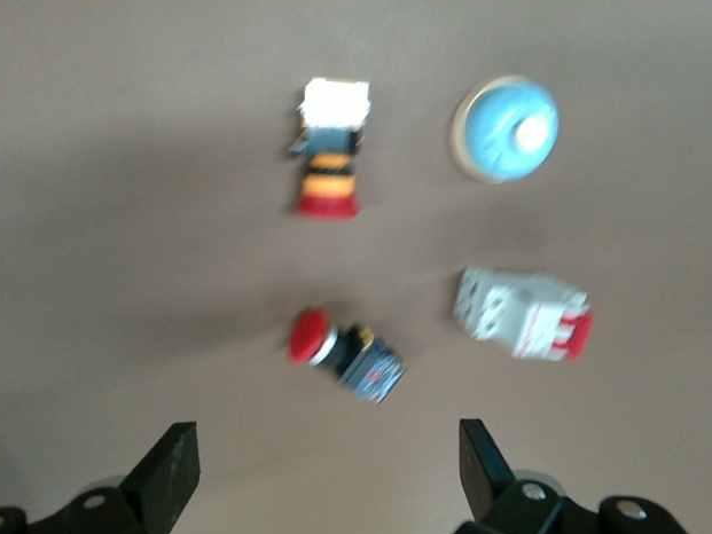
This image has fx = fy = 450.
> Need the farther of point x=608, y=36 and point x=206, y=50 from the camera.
Looks like point x=608, y=36.
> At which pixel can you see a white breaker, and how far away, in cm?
x=522, y=314, 28cm
